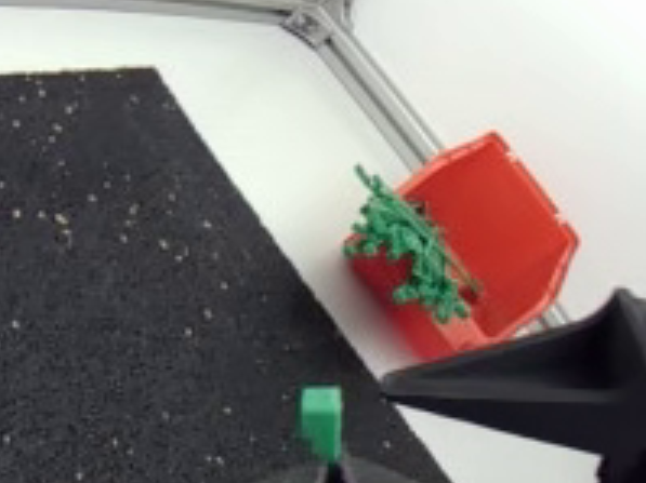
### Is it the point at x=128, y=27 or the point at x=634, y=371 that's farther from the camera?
The point at x=128, y=27.

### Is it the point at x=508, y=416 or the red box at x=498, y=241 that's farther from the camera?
The red box at x=498, y=241.

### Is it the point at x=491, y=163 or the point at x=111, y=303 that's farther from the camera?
The point at x=491, y=163.

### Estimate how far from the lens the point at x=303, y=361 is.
47.2 cm.

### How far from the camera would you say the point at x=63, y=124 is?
44.3 cm.

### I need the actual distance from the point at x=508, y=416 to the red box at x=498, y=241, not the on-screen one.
53.7 cm.

